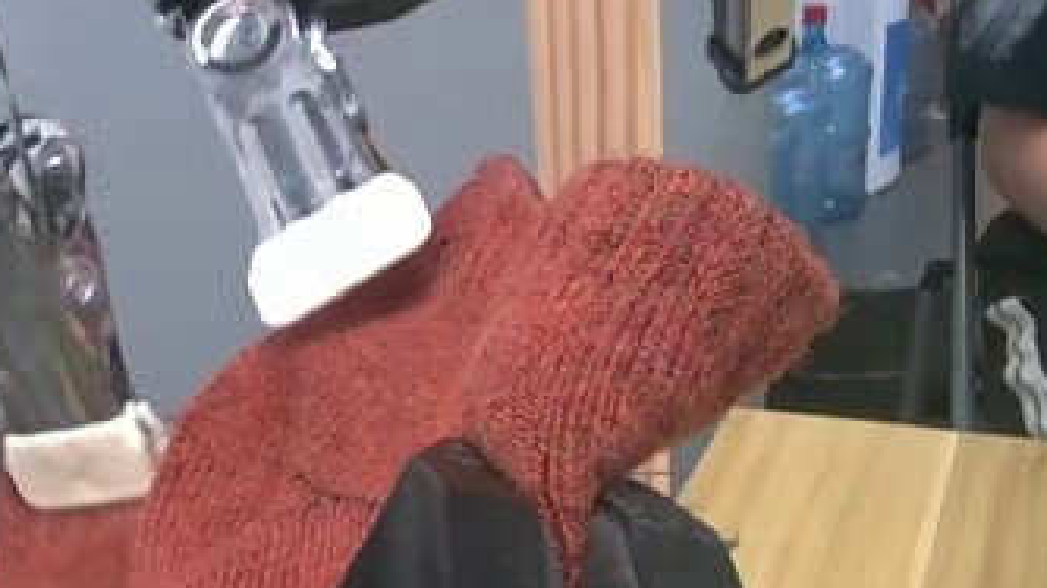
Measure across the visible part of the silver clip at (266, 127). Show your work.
Physical size ≈ 3.8 cm
Edge pixels: (201, 12), (357, 285)
Size in the image = √((357 − 201)² + (285 − 12)²) = 314 px
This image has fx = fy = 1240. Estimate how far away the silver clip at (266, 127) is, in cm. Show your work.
Depth = focal length × physical size / size in the image = 1240 × 3.8 / 314 = 15.0 cm
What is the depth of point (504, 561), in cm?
7.3
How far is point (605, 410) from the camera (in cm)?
8.7
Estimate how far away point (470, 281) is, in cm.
13.7
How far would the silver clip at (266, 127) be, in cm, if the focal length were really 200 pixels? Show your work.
Depth = focal length × physical size / size in the image = 200 × 3.8 / 314 = 2.4 cm
